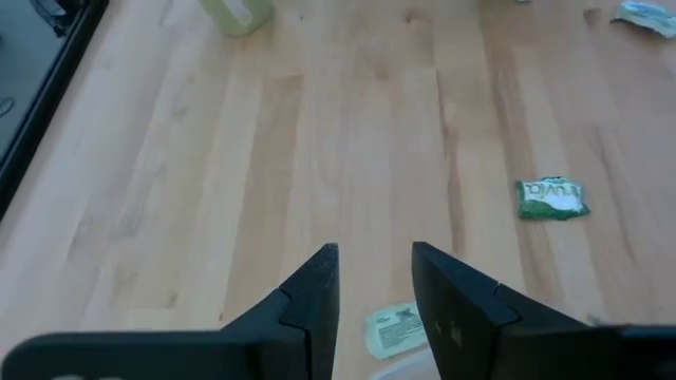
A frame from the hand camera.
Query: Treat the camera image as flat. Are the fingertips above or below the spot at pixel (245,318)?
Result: above
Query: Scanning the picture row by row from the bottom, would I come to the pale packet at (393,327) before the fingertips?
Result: yes
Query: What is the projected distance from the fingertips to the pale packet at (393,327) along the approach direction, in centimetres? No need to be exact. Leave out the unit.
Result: 10
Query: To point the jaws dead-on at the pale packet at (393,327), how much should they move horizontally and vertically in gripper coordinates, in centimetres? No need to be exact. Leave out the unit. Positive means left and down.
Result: (-3, 12)
